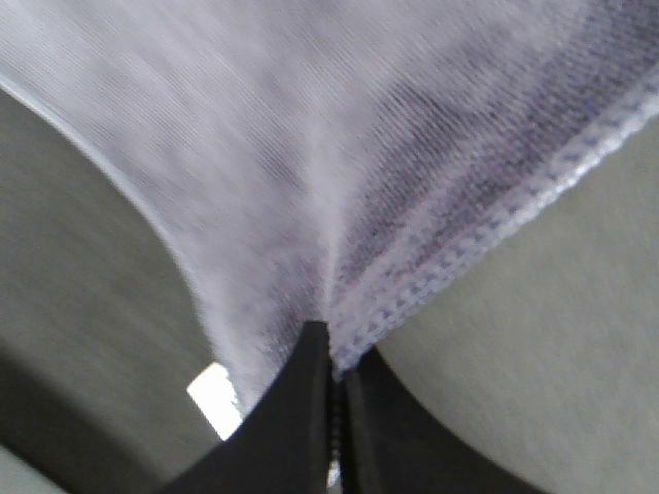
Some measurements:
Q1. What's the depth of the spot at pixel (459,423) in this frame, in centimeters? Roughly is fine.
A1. 23 centimeters.

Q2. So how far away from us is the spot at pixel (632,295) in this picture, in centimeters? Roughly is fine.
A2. I'd estimate 21 centimeters.

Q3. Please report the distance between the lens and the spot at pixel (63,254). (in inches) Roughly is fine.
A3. Roughly 8 inches from the viewpoint.

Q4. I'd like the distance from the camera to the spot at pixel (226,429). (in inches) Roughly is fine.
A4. Approximately 9 inches.

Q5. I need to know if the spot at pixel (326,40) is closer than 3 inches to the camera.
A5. No.

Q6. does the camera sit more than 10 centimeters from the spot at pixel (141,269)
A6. Yes.

